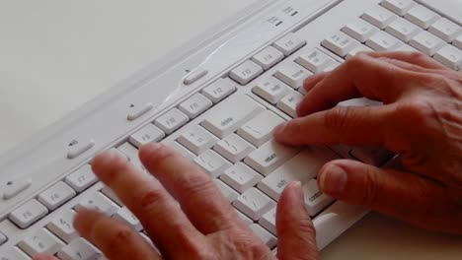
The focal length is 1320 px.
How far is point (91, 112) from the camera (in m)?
0.801
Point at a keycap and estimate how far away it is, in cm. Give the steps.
Position in the image: (296, 170)
Endpoints: (262, 190), (331, 151)
Apparent size = sqrt((331 - 262)^2 + (190 - 151)^2) = 79 px
Real size: about 4.6 cm
Distance from the camera = focal length * real size / apparent size = 1320 * 4.6 / 79 = 76.9 cm
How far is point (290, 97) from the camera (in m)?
0.802
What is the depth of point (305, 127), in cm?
77.0
